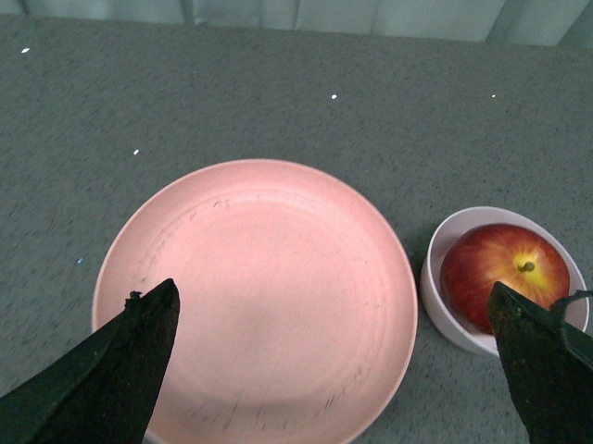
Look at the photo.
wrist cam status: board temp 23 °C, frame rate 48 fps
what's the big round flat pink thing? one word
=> Plate
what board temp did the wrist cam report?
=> 23 °C
Please compute the straight-line distance between the spot at (x=559, y=74) and the apple @ (x=505, y=268). (in mm)
=> Going straight from the spot at (x=559, y=74) to the apple @ (x=505, y=268) covers 404 mm.
Compute the depth of the spot at (x=372, y=91) in camera coordinates. (in mm)
=> The camera depth at the spot at (x=372, y=91) is 425 mm.
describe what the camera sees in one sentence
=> An empty pink plate sits on a dark grey surface next to a small pale bowl with a red and yellow fruit in it, with two black gripper fingers at the lower edges.
Which has the lower depth value, the apple @ (x=505, y=268) or the plate @ (x=255, y=296)?
=> Of the two, the apple @ (x=505, y=268) and the plate @ (x=255, y=296), the one nearest the camera is the apple.
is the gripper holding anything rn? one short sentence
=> No, the gripper isn't holding anything.
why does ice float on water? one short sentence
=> Ice is less dense than liquid water.
